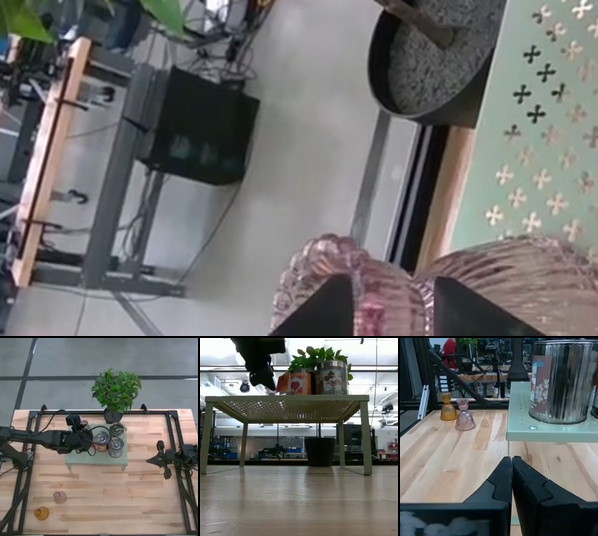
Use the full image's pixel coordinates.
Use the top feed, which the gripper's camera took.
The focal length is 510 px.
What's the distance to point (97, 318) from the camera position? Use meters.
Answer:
3.369 m
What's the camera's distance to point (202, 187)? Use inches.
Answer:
110.6 in
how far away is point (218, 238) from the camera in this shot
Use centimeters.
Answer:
248.6 cm
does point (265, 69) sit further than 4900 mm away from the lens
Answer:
nope
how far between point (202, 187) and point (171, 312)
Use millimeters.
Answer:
677 mm
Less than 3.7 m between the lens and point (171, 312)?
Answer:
yep
